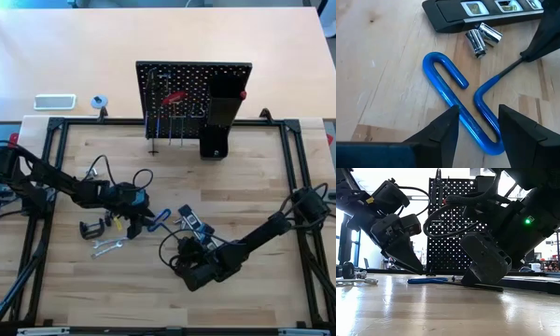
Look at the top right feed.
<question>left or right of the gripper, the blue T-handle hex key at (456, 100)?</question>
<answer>left</answer>
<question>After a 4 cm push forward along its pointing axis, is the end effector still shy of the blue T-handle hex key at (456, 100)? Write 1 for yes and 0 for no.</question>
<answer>0</answer>
